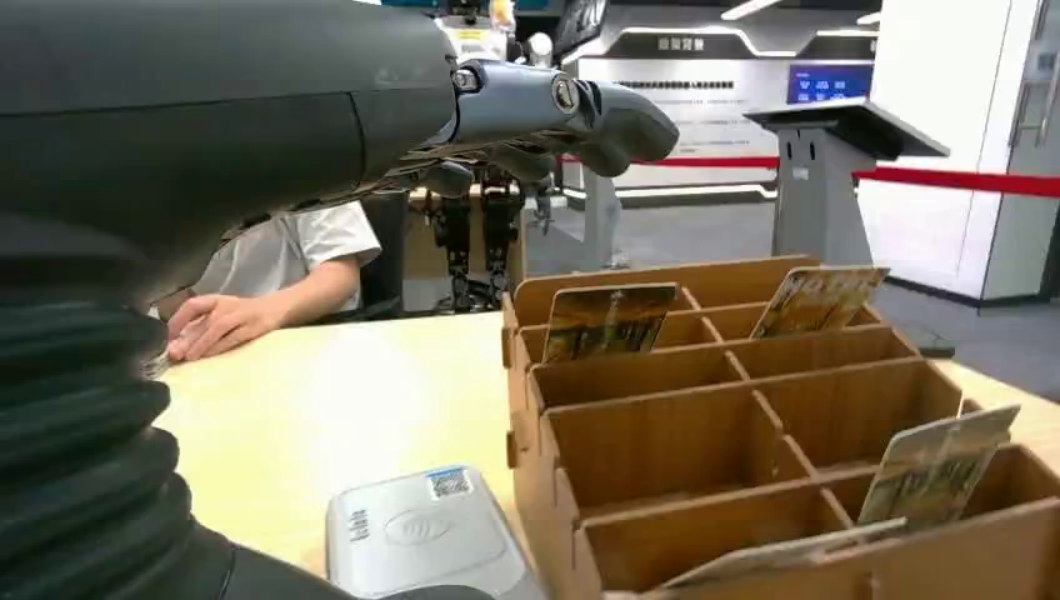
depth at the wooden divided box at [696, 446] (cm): 24.1
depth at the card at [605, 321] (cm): 23.1
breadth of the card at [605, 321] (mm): 51
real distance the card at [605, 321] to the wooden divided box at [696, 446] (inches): 2.8
